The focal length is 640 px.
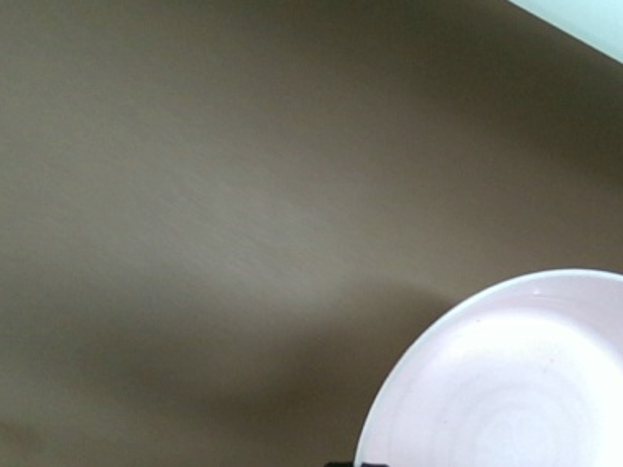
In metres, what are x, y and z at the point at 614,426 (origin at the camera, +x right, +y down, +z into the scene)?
(0.096, 0.062, 0.189)

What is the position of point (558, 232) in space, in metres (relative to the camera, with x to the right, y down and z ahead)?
(0.122, -0.001, 0.300)

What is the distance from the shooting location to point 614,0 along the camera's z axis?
321mm

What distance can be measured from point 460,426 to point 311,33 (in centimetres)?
19.0

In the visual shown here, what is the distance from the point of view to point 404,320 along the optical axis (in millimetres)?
290

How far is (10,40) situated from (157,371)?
0.152m

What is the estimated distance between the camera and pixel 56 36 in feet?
0.939

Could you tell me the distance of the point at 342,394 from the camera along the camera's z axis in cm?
28.5

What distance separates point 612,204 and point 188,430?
9.00 inches

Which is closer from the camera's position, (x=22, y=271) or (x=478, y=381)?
(x=478, y=381)

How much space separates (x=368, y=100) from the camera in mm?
297

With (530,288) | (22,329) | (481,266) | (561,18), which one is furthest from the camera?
(561,18)

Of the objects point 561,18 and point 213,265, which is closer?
point 213,265

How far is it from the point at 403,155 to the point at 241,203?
0.254 ft

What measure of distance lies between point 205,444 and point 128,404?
37 millimetres

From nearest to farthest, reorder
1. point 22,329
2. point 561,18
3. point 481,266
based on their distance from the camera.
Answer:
1. point 22,329
2. point 481,266
3. point 561,18

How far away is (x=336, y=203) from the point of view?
0.956ft

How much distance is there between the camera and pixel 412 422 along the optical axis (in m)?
0.195

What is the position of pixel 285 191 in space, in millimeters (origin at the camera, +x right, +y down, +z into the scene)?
(-11, -18, 290)

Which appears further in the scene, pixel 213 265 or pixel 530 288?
pixel 213 265

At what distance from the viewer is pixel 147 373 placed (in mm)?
278

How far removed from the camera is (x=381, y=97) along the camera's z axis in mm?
298

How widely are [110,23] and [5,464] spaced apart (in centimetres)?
18.9
